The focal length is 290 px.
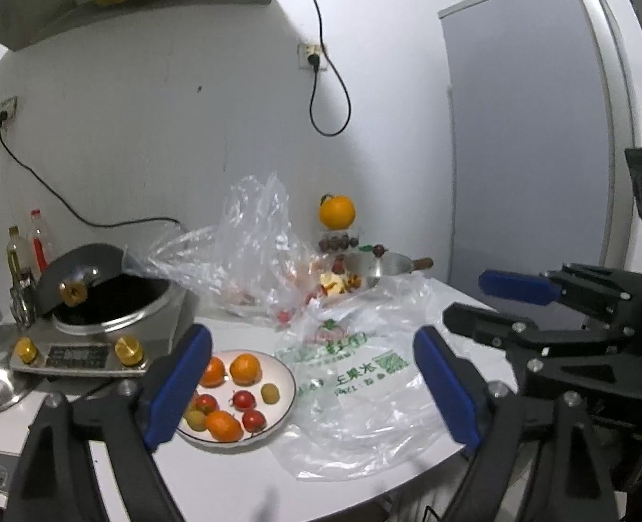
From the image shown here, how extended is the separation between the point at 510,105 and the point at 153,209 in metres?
0.964

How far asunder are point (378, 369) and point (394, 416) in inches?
3.96

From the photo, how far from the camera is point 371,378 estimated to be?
1.296 feet

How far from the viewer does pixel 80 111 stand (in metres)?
0.508

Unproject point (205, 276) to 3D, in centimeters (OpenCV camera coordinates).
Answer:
(-23.1, 3.2, 54.9)

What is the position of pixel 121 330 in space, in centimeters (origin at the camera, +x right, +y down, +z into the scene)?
(-30.9, 11.1, 36.7)

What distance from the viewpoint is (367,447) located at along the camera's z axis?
27.3cm

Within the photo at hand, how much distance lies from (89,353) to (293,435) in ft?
1.026

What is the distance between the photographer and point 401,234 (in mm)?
999

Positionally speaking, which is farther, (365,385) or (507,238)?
(507,238)

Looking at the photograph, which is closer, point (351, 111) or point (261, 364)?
point (261, 364)

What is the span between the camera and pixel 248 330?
53.2cm

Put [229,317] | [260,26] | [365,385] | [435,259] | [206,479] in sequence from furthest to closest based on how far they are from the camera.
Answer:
1. [435,259]
2. [260,26]
3. [229,317]
4. [365,385]
5. [206,479]

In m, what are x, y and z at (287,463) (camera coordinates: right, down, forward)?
(-0.033, 0.219, 0.258)

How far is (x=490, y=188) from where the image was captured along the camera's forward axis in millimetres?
658

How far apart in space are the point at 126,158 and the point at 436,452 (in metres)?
0.883

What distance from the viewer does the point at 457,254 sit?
2.689 feet

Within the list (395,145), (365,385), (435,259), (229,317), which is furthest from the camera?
(435,259)

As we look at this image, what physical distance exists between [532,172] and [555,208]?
0.336 ft

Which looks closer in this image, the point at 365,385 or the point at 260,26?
the point at 365,385

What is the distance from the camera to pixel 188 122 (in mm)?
650

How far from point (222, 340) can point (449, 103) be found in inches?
43.34

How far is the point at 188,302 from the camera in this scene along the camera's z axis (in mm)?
639
